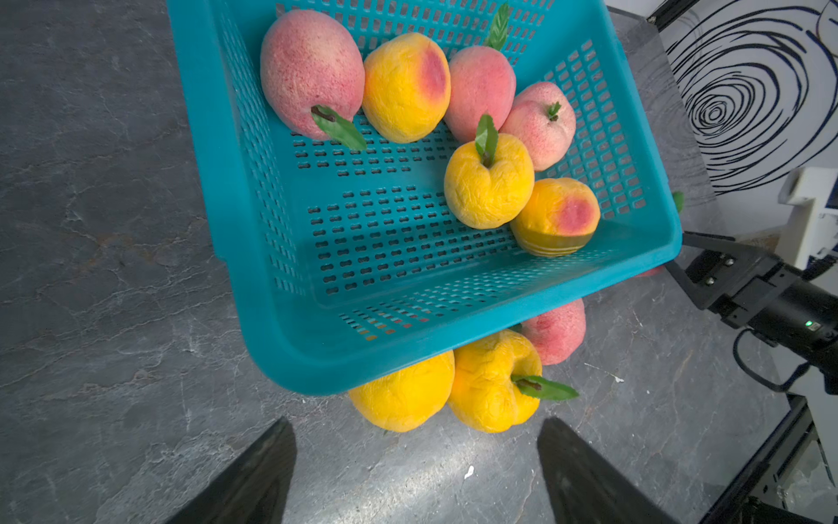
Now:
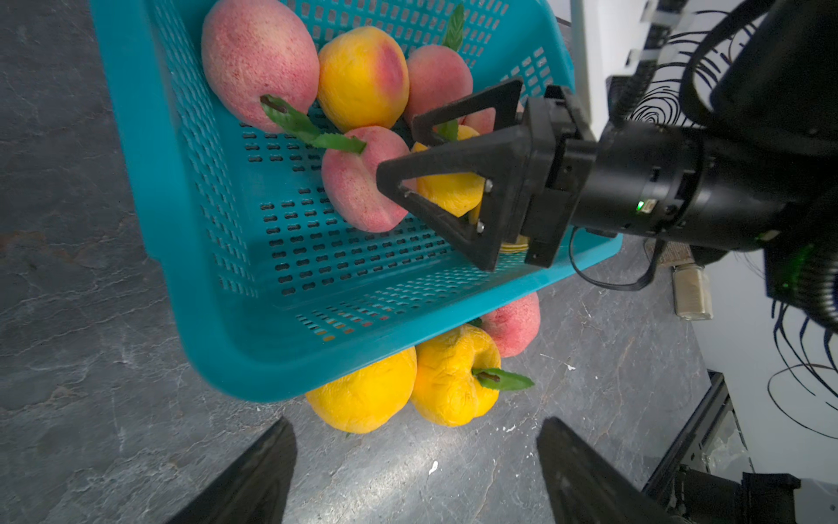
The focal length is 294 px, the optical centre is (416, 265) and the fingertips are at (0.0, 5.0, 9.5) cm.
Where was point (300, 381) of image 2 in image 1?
[344, 378]
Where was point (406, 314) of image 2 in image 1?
[446, 316]
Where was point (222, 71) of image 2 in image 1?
[278, 85]
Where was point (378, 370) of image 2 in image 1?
[417, 371]
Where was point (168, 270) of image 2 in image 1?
[233, 270]
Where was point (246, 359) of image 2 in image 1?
[296, 354]
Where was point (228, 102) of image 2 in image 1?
[283, 114]
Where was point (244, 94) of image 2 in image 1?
[297, 106]
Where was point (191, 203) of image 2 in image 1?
[252, 208]
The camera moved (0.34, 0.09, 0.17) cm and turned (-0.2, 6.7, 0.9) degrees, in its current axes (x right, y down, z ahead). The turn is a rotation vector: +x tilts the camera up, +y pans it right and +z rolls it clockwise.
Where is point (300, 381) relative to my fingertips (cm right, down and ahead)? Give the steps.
In image 1: (344, 378)
Lens distortion: small
Corrected for the turn = (344, 378) rotated by (0.2, -6.7, -0.9) degrees = (308, 382)
Parallax in x = 308 - 300 = 8 px, too small to triangulate
Depth: about 12.1 cm
Right of the camera: about -4.8 cm
Down from the camera: about 4.5 cm
From the fingertips = (right, down, depth) - fingertips = (-4.8, 4.5, 12.1) - (0.0, 5.0, 9.5) = (-4.8, -0.5, 2.6) cm
Between the fingers? no
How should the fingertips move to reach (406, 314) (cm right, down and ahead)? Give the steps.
In image 1: (446, 316)
Lens distortion: small
Corrected for the turn = (446, 316) rotated by (0.2, -6.7, -0.9) degrees = (412, 314)
Parallax in x = 412 - 406 = 6 px, too small to triangulate
Depth: about 16.5 cm
Right of the camera: about -0.5 cm
Down from the camera: about 2.6 cm
From the fingertips = (right, down, depth) - fingertips = (-0.5, 2.6, 16.5) - (0.0, 5.0, 9.5) = (-0.5, -2.4, 7.0) cm
Between the fingers? no
